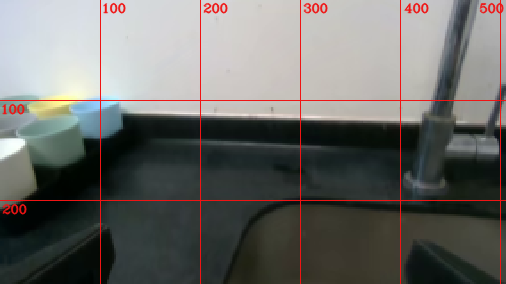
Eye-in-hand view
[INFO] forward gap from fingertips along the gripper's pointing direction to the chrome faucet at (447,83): 27.6 centimetres
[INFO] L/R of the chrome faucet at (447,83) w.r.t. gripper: right
